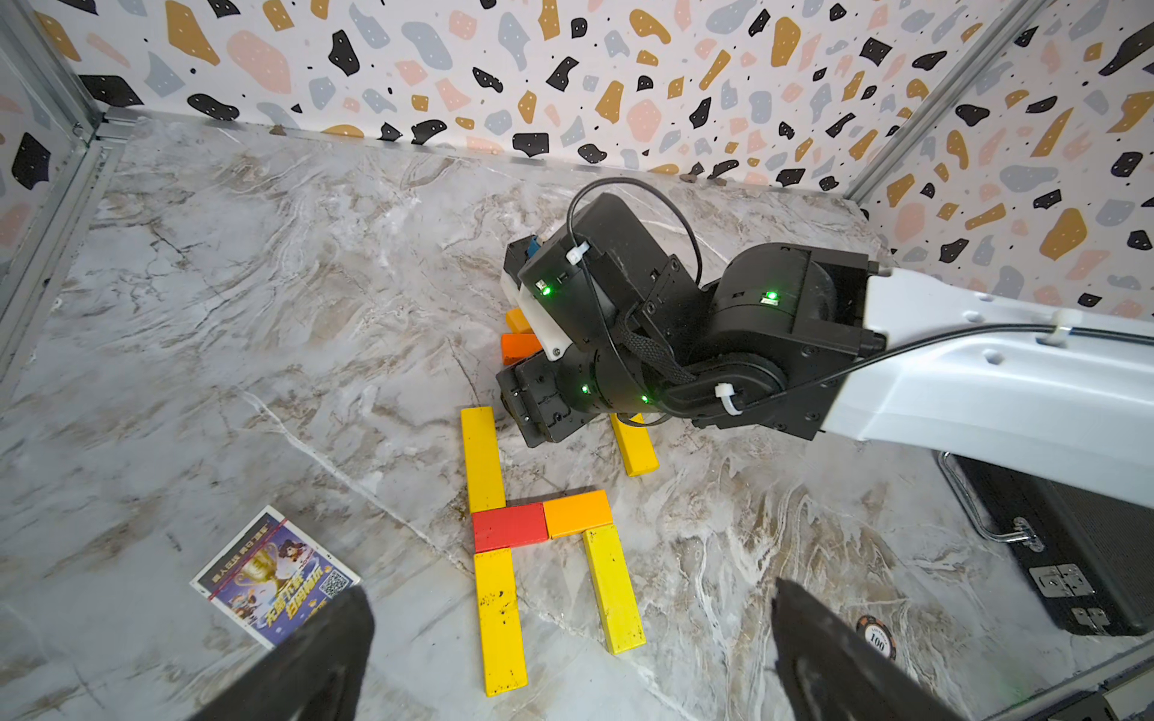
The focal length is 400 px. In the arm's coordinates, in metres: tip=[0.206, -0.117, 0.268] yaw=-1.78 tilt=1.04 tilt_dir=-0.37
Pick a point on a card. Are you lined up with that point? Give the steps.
Card: at (274, 574)
Spot straight below the gripper: (482, 628)
Offset right in the picture ≈ -0.146 m
Offset up in the picture ≈ 0.030 m
Picture right, in the arm's axes = (cos(yaw), sin(yaw)) = (cos(-1.78), sin(-1.78)) = (-0.208, -0.978)
Picture up, in the arm's axes = (-sin(yaw), cos(yaw)) = (0.978, -0.208)
Move = offset right × picture right + offset up × picture up = -0.146 × (-0.208, -0.978) + 0.030 × (0.978, -0.208) = (0.060, 0.137) m
Goal = tip + move = (0.206, -0.117) + (0.060, 0.137) = (0.266, 0.020) m
Length of the move = √(0.060² + 0.137²) = 0.150 m
Lined up (within 0.02 m)? 0.150 ≥ 0.02, so no
